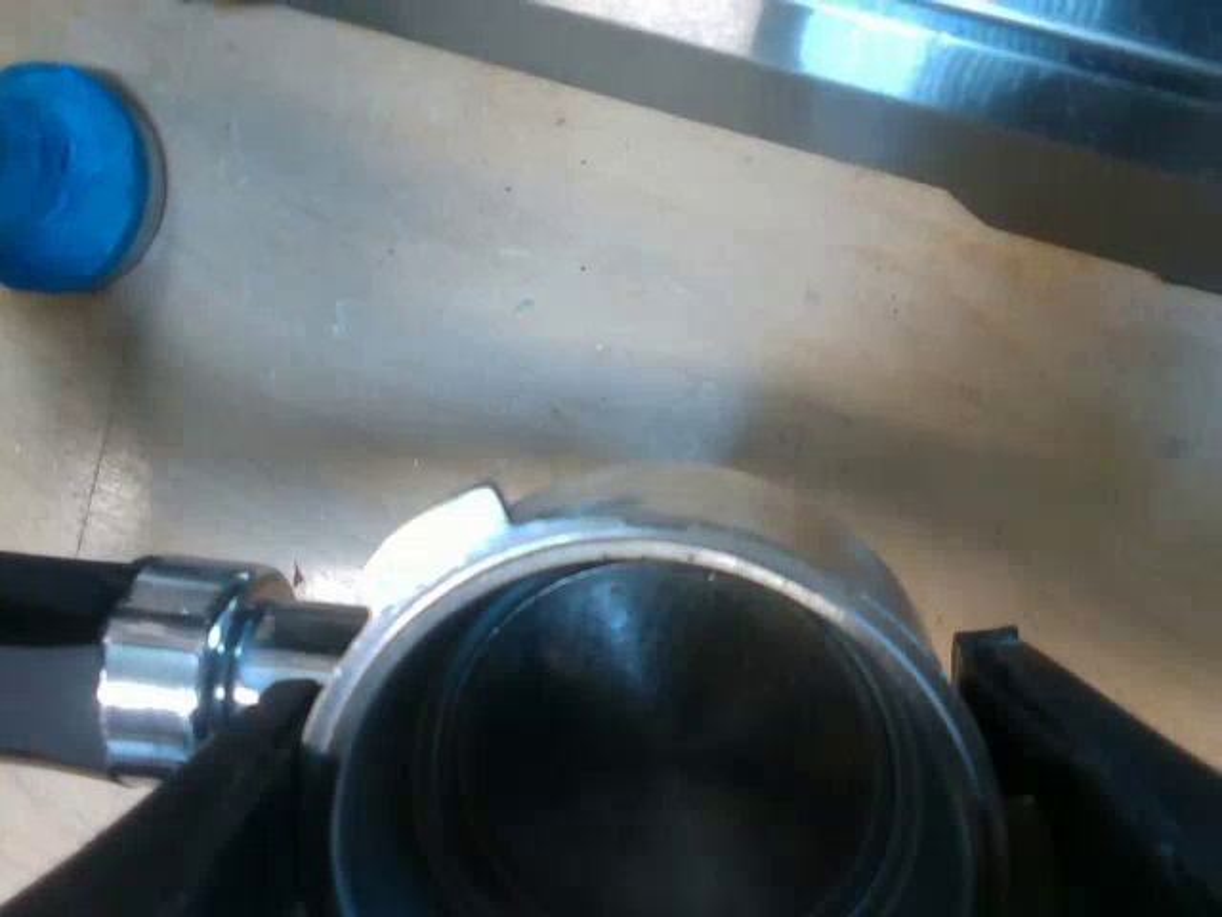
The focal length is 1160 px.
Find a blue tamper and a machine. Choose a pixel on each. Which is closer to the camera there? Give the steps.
Blue tamper: pixel (71, 174), depth ≈ 24.9 cm
Machine: pixel (917, 88), depth ≈ 18.2 cm
Comparison: 18.2 < 24.9
Closer: machine
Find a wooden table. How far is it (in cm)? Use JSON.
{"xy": [573, 306], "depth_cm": 25.0}
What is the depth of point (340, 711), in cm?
9.5
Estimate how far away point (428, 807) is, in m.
0.117
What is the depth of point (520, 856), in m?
0.123
